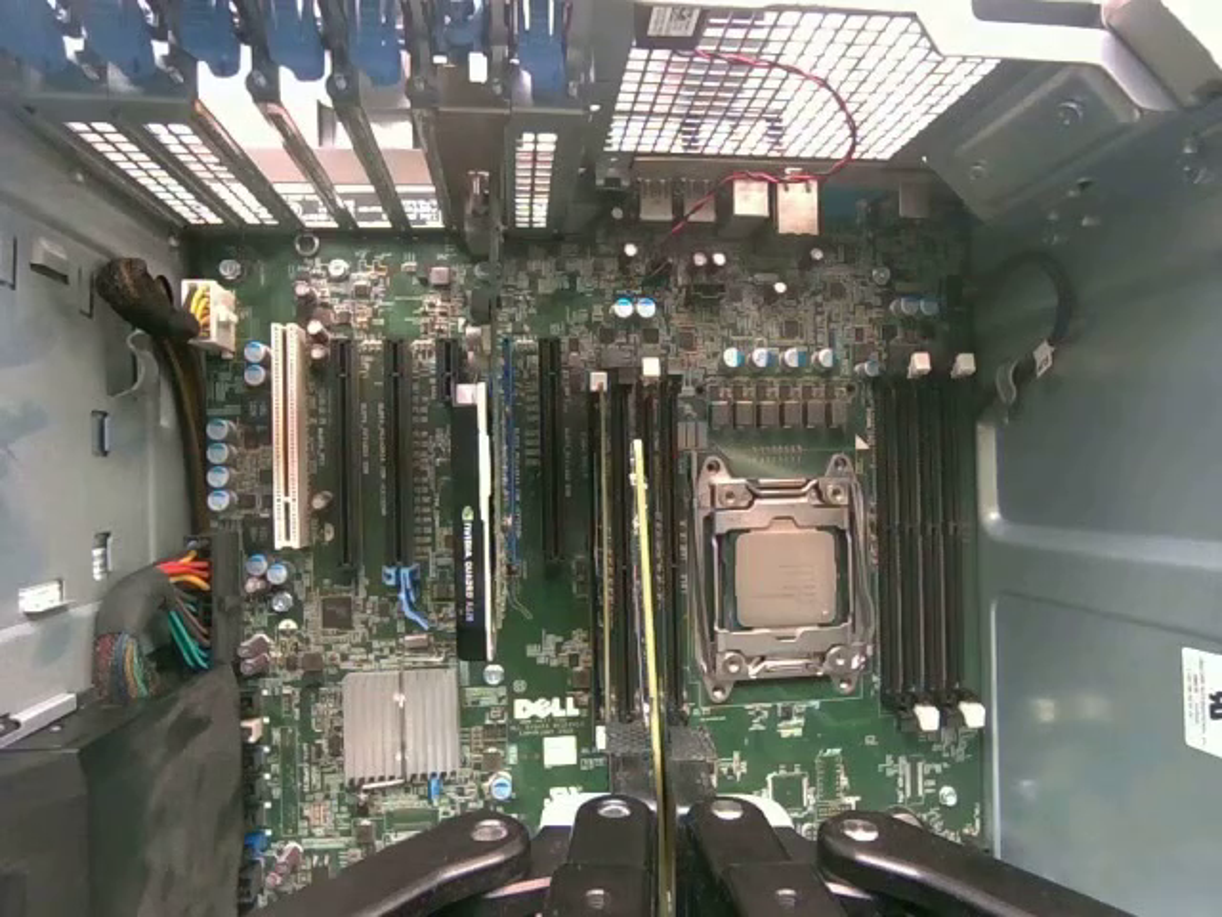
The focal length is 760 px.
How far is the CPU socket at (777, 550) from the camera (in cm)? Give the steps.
True span: about 8.3 cm
Edges: (772, 479), (787, 677)
Span in pixels = sqrt((787 - 772)^2 + (677 - 479)^2) = 199 px
Distance = focal length * true span / span in pixels = 760 * 8.3 / 199 = 31.7 cm
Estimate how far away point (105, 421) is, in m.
0.24
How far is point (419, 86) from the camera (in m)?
0.20
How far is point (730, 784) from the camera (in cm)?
31.9
